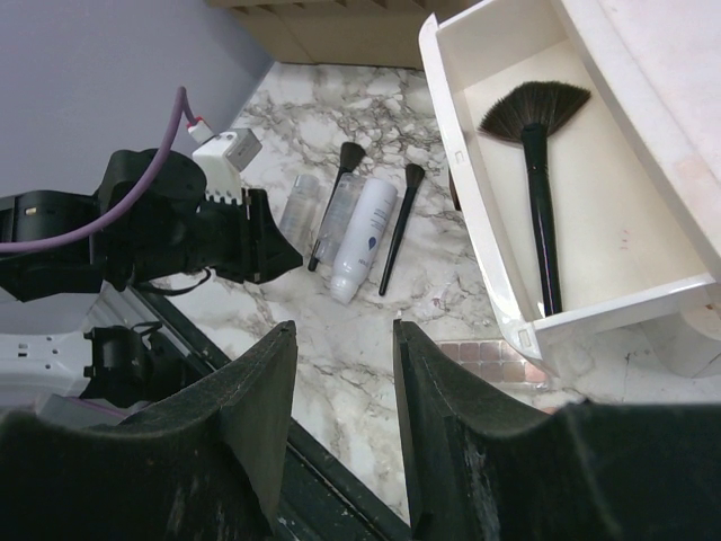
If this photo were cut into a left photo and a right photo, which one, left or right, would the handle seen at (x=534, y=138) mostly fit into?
right
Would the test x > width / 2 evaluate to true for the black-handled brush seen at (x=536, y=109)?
yes
